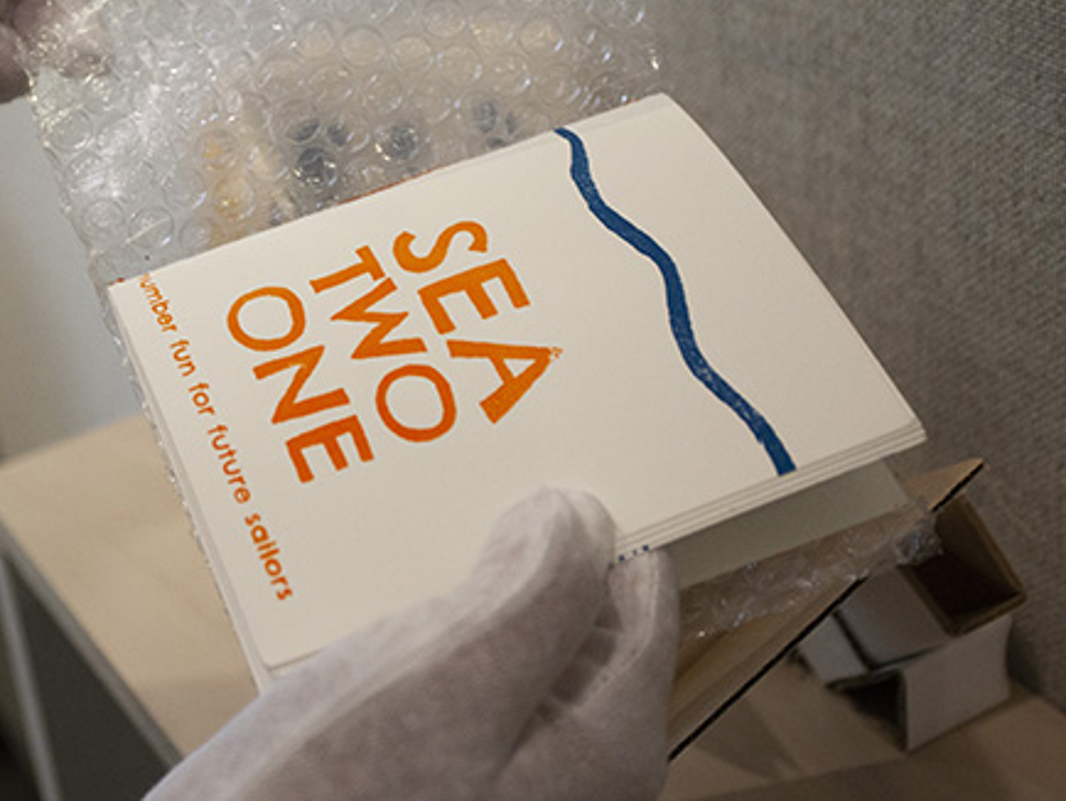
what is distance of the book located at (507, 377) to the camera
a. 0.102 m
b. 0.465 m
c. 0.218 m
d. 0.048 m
b
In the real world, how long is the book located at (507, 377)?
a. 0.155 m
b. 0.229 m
a
